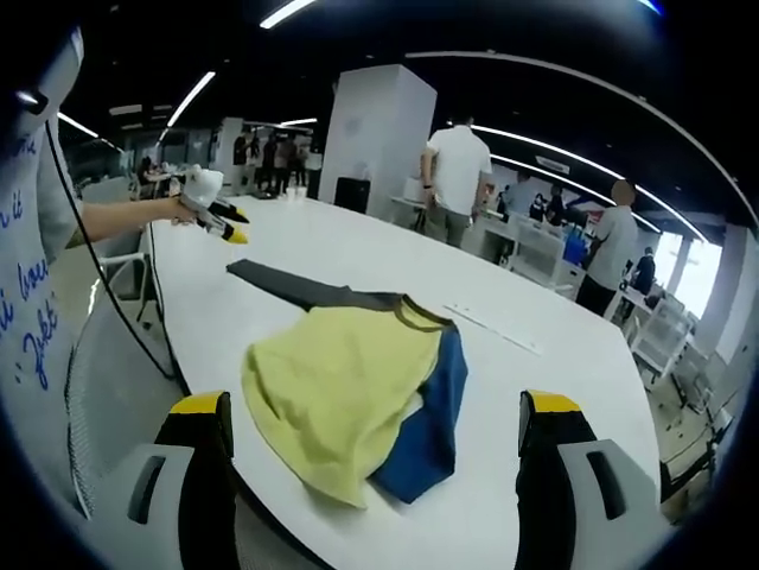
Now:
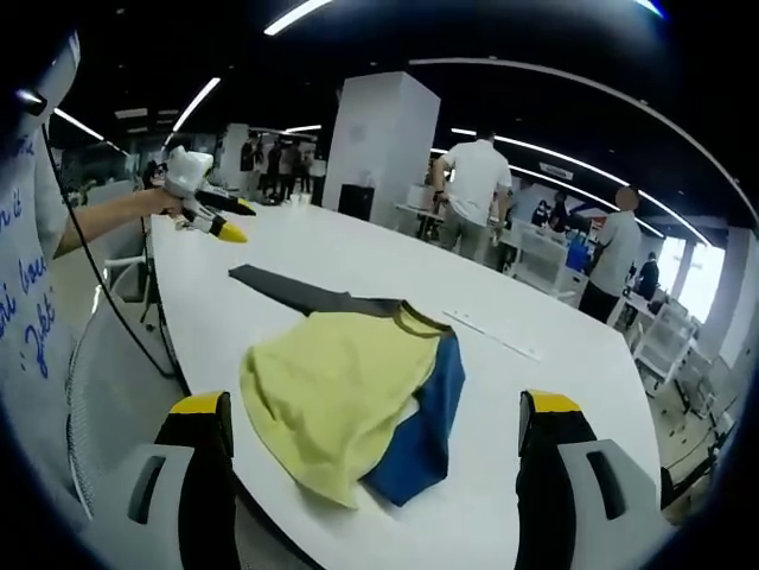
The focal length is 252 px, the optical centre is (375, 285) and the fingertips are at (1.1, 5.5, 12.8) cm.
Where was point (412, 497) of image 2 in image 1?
[421, 494]
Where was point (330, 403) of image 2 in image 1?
[334, 400]
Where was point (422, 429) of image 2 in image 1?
[428, 425]
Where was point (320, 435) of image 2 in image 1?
[326, 433]
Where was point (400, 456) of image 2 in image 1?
[406, 453]
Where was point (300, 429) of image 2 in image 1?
[305, 427]
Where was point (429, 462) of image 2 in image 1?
[436, 458]
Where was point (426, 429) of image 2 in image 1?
[431, 425]
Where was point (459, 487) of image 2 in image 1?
[464, 483]
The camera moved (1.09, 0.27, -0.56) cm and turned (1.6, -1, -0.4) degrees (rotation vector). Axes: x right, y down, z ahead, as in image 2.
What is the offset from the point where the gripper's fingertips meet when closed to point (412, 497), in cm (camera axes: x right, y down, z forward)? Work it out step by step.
In image 1: (421, 494)
Lens distortion: too large to triangulate
Estimated depth ≈ 19.3 cm
Right of the camera ≈ 3.9 cm
Down from the camera ≈ 22.3 cm
Offset = (right, down, depth) - fingertips = (3.9, 22.3, 19.3) - (1.1, 5.5, 12.8) = (2.8, 16.8, 6.5) cm
If I closed now, would that point be between the fingertips? no
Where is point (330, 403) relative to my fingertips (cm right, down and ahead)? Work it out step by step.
In image 1: (334, 400)
Lens distortion: small
Without the rotation = (334, 400) rotated by (-1.6, 1, 0.4) degrees = (337, 408)
Parallax in x = 337 - 330 = 7 px, too small to triangulate
Estimated depth ≈ 31.5 cm
Right of the camera ≈ -6.2 cm
Down from the camera ≈ 16.1 cm
Offset = (right, down, depth) - fingertips = (-6.2, 16.1, 31.5) - (1.1, 5.5, 12.8) = (-7.3, 10.6, 18.7) cm
If I closed now, would that point be between the fingertips? no
